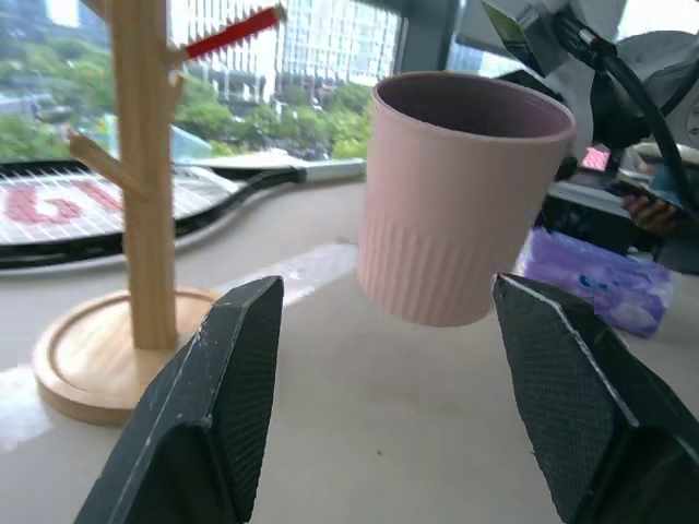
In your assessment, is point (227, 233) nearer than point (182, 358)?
No

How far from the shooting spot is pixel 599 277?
403 mm

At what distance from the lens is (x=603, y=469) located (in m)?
0.061

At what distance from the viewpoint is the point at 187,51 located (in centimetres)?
20.3

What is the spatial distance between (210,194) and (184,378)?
1.496ft

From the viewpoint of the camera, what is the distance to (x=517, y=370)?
9.2cm

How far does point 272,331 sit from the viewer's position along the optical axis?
9.2 centimetres

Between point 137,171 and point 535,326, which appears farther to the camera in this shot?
point 137,171

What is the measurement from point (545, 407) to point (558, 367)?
1.0 cm

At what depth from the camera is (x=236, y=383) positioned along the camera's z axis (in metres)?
0.067

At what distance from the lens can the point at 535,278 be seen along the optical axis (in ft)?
1.367

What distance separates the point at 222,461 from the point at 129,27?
19.5 centimetres

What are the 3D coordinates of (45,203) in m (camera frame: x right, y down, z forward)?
(-0.314, -0.062, 0.440)

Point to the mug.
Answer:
(459, 201)

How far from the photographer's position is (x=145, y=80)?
195 mm

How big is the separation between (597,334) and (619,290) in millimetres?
386

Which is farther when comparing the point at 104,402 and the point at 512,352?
the point at 104,402

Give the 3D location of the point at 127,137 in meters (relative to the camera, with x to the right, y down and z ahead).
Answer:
(-0.106, -0.061, 0.204)
